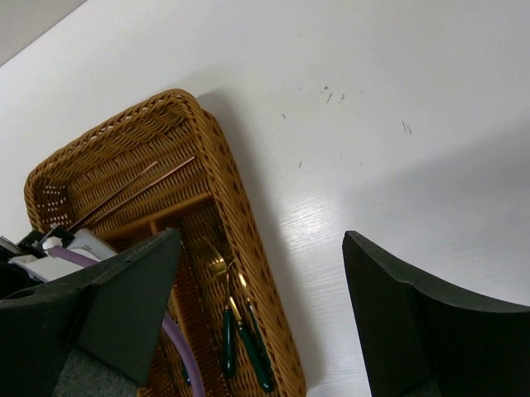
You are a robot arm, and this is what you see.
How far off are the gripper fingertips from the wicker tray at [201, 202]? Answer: The wicker tray at [201, 202] is 8.9 inches away.
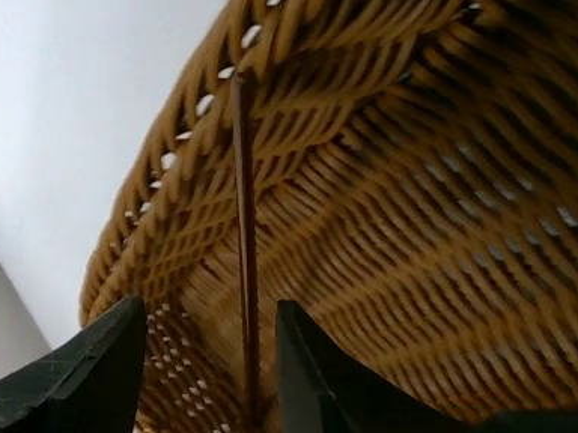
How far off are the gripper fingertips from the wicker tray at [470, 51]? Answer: The wicker tray at [470, 51] is 3.4 inches away.
